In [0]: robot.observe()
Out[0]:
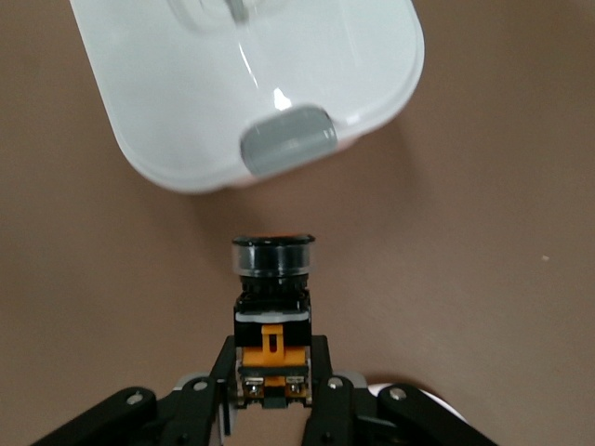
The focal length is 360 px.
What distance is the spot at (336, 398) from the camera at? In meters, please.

0.109 m

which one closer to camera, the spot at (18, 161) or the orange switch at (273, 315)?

the orange switch at (273, 315)

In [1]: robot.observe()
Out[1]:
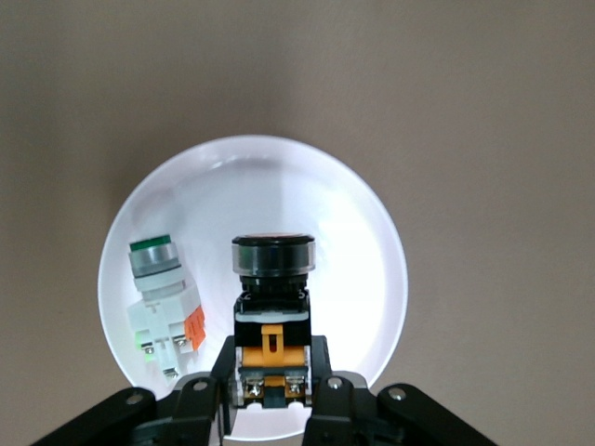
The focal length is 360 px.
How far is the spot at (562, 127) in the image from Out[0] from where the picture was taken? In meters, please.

0.392 m

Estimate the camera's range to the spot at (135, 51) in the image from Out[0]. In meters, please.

0.265 m

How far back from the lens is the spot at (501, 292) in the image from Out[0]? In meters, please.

0.384 m

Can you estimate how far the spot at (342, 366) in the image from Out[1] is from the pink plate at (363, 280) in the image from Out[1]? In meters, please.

0.057 m

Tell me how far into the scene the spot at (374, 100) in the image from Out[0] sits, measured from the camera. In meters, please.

0.250 m

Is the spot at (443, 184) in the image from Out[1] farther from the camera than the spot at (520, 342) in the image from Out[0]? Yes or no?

no

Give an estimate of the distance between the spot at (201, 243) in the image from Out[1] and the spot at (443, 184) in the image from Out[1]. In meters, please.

0.161 m

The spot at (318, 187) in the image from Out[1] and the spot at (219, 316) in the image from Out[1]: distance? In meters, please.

0.102 m

